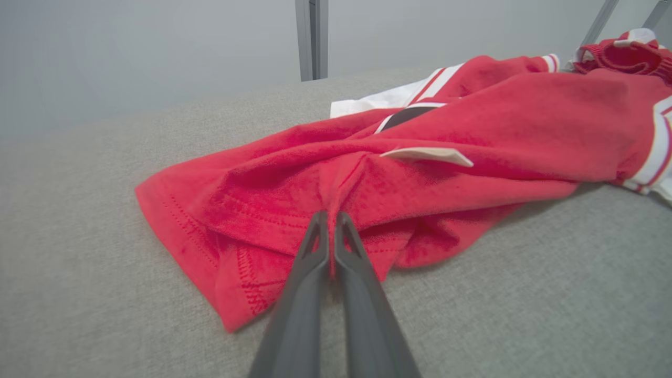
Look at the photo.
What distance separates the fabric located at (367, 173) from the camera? Approx. 10.9 centimeters.
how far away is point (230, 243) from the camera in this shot Approx. 11.8 centimeters.
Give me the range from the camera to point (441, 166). Approx. 11.4 centimeters.
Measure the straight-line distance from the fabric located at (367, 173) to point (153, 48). Approx. 53.7 centimeters.
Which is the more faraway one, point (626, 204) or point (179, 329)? Point (626, 204).
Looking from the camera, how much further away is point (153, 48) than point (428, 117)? Approx. 31.8 centimeters.
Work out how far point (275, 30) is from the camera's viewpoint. Approx. 51.3 centimeters.
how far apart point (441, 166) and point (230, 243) Approx. 10.0 centimeters.
